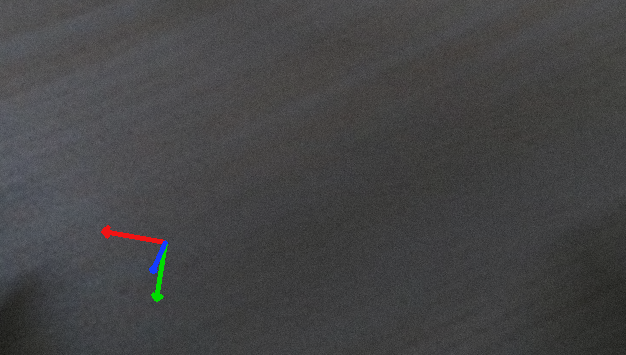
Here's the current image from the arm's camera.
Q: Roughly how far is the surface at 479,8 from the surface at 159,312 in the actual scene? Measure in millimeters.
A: 72
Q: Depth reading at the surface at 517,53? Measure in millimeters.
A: 123
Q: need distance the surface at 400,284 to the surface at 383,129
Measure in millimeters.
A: 24
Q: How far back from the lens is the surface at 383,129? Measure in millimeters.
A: 115
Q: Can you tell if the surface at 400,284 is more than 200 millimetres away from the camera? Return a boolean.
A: False
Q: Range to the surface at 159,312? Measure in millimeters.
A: 101
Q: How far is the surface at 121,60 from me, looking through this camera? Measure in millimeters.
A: 117
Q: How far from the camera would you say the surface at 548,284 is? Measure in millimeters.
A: 106
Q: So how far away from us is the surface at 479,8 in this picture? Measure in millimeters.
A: 126
